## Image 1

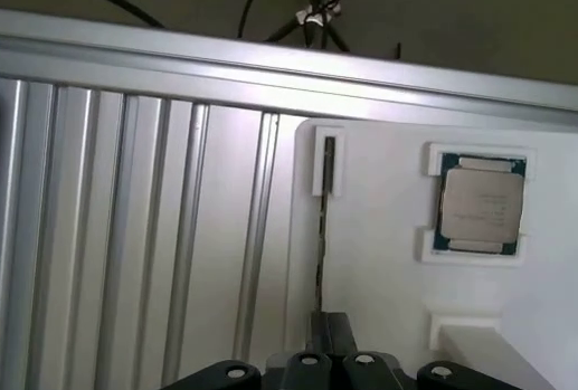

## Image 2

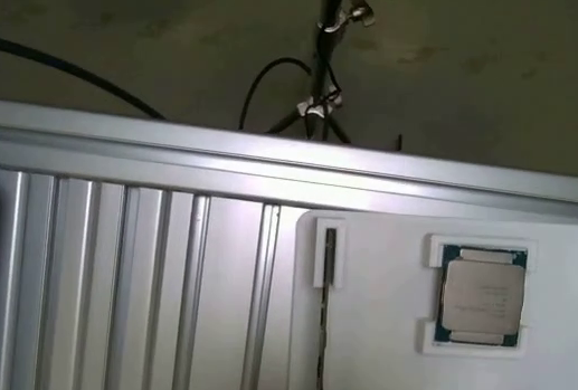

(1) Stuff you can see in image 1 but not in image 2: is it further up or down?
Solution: down
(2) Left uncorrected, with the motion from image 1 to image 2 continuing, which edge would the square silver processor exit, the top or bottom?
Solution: bottom
